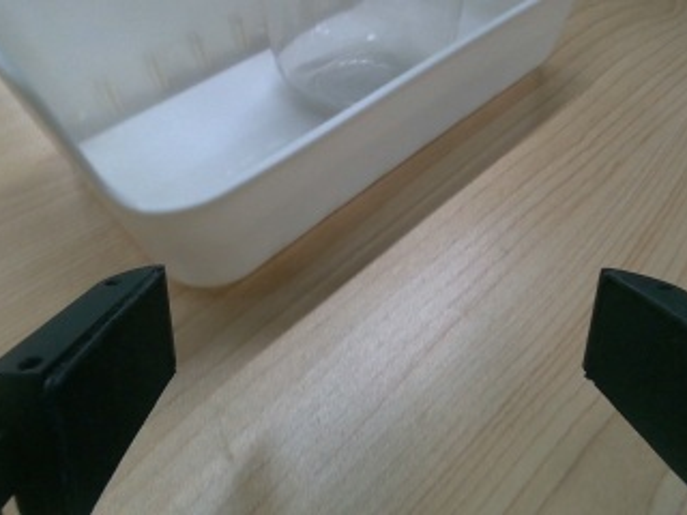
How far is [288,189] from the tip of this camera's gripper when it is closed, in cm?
4.3

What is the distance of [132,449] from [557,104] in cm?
22.0

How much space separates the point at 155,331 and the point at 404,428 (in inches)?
3.04

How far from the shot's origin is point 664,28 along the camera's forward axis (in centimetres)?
25.3

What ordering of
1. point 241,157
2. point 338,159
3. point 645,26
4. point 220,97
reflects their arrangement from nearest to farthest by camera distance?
point 338,159, point 241,157, point 220,97, point 645,26

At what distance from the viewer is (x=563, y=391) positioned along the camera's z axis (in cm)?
13.6

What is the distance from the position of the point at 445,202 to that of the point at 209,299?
9.5 centimetres

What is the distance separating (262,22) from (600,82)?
6.82 inches

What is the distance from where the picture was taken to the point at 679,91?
0.719ft

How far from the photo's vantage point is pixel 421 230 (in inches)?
6.83

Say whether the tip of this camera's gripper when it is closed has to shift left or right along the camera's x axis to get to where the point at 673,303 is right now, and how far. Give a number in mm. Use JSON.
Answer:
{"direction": "right", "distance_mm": 46}

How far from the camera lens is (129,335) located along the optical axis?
3.06 inches

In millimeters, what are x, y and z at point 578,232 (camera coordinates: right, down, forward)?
(86, -9, 171)

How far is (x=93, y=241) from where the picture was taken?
0.176 metres

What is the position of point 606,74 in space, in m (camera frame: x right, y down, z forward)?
(0.130, -0.091, 0.230)

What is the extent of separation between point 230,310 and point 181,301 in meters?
0.018

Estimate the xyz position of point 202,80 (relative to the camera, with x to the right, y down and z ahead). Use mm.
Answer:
(-71, -90, 233)

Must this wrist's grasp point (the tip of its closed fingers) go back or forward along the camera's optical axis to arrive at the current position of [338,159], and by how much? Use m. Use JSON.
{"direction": "forward", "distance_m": 0.033}

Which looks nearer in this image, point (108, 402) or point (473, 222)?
point (108, 402)

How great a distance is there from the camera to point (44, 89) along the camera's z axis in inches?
7.60

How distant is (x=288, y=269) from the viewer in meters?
0.165

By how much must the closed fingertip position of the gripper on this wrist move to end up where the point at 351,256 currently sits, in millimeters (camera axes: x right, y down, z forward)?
(-6, -7, 55)

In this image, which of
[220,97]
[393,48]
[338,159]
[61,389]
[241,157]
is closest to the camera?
[61,389]

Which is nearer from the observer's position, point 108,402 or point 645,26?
point 108,402

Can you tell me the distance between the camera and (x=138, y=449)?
0.426 feet

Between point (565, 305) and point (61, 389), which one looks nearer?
point (61, 389)

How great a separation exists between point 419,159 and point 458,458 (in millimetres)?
119
